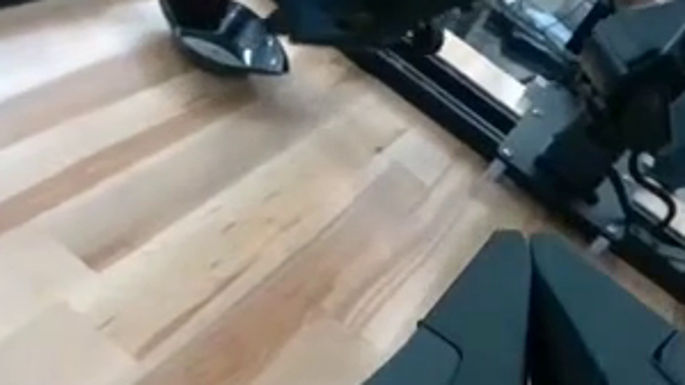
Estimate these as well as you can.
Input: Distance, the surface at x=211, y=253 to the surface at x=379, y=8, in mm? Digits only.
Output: 199
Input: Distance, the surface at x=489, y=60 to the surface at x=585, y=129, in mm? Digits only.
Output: 205
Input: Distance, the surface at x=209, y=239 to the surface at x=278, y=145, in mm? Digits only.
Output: 110
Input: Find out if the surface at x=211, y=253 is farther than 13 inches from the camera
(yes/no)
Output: yes
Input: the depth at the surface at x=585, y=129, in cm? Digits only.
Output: 59.5
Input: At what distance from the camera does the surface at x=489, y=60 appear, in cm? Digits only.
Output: 77.5
